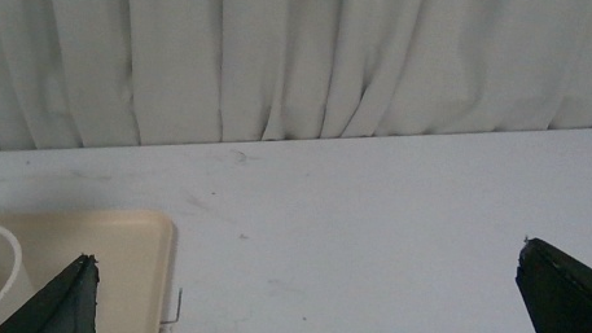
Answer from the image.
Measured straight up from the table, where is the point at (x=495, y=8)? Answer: 17.1 cm
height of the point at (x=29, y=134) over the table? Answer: 2.7 cm
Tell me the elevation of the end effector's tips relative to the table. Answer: 26.2 cm
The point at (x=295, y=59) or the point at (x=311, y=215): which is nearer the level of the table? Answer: the point at (x=311, y=215)
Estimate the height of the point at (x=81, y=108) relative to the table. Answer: 6.8 cm
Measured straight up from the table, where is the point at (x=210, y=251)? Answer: 0.0 cm
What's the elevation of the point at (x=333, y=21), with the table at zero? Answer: 16.0 cm
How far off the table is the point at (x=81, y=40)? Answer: 15.5 cm
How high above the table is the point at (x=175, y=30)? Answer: 15.9 cm
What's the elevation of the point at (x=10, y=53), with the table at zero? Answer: 14.4 cm
